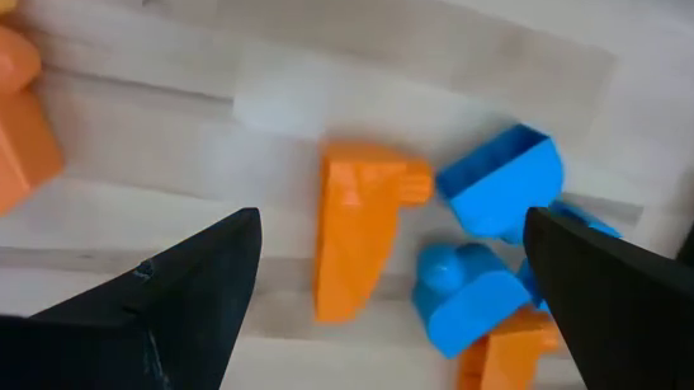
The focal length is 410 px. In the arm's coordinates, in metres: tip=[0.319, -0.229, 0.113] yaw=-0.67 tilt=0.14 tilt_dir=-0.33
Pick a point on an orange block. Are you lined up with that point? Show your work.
Orange block: pixel (378, 181)
Going straight down, the gripper lands at: (353, 122)
Error right in the image ≈ 0.009 m
Error up in the image ≈ -0.023 m
Image right, in the arm's axes = (cos(yaw), sin(yaw)) = (cos(-0.67), sin(-0.67)) = (0.784, -0.621)
Image up, in the arm's axes = (-sin(yaw), cos(yaw)) = (0.621, 0.784)
Move = error right · image right + error up · image up = 0.009 · (0.784, -0.621) + (-0.023) · (0.621, 0.784) = (-0.007, -0.024) m
New position = tip + move = (0.319, -0.229) + (-0.007, -0.024) = (0.312, -0.253) m
Length of the move = √((-0.007)² + (-0.024)²) = 0.025 m
Lined up (within 0.02 m)? 0.025 ≥ 0.02, so no
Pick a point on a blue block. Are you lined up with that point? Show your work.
Blue block: pixel (471, 294)
Going straight down, the gripper lands at: (353, 122)
Error right in the image ≈ 0.065 m
Error up in the image ≈ -0.097 m
Image right, in the arm's axes = (cos(yaw), sin(yaw)) = (cos(-0.67), sin(-0.67)) = (0.784, -0.621)
Image up, in the arm's axes = (-sin(yaw), cos(yaw)) = (0.621, 0.784)
Move = error right · image right + error up · image up = 0.065 · (0.784, -0.621) + (-0.097) · (0.621, 0.784) = (-0.009, -0.116) m
New position = tip + move = (0.319, -0.229) + (-0.009, -0.116) = (0.310, -0.345) m
Length of the move = √((-0.009)² + (-0.116)²) = 0.116 m
Lined up (within 0.02 m)? 0.116 ≥ 0.02, so no
